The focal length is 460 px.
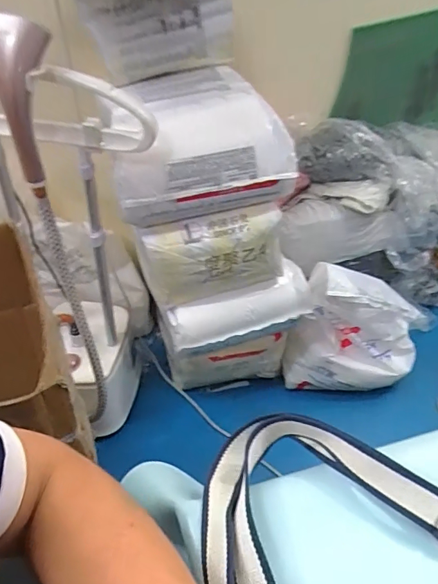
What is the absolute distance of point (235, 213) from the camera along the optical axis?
0.989m

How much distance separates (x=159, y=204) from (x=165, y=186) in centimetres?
3.9

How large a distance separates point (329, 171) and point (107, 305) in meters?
0.681

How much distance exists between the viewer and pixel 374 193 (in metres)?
1.238

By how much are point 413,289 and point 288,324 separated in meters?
0.618

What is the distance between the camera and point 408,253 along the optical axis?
1.389 m

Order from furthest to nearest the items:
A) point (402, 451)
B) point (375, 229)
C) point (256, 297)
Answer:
point (375, 229)
point (256, 297)
point (402, 451)

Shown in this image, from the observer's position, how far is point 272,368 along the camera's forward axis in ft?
4.315

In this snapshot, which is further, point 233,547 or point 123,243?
point 123,243

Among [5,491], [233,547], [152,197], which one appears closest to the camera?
[5,491]

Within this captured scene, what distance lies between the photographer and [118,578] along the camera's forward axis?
25.8cm

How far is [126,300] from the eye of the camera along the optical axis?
4.347ft

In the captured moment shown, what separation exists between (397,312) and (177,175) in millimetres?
714

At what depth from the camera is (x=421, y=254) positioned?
4.498ft

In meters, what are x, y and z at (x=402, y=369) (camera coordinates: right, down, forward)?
(0.527, 0.223, 1.317)

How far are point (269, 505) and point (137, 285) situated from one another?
1083mm

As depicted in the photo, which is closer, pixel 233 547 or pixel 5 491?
pixel 5 491

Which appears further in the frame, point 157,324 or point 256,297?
point 157,324

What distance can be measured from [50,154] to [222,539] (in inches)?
39.85

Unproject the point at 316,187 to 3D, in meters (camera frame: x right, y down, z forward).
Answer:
(0.268, -0.287, 1.261)

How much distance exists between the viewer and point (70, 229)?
125.6cm

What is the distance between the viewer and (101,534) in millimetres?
274

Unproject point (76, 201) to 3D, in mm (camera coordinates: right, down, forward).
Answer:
(-371, -236, 1195)
